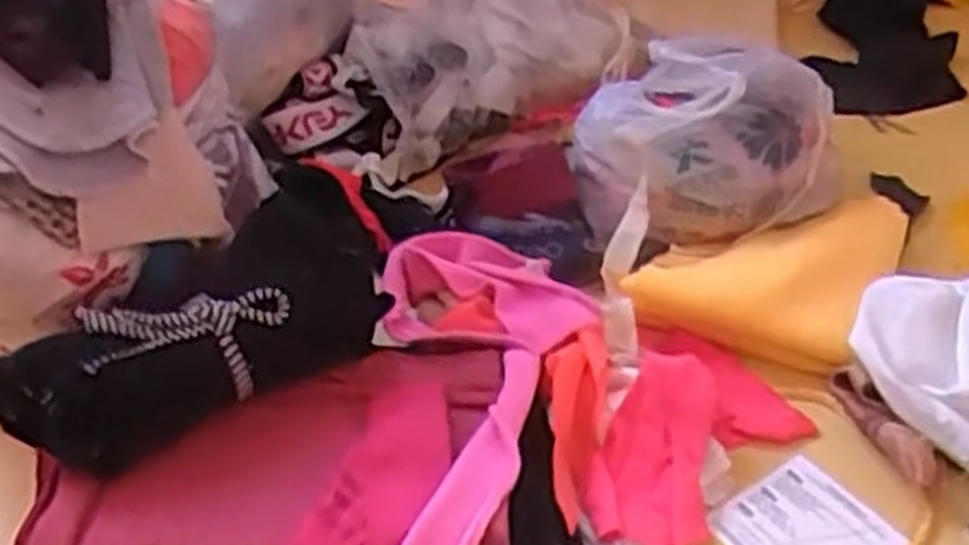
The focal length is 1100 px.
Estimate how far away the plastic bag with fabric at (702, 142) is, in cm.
93.1
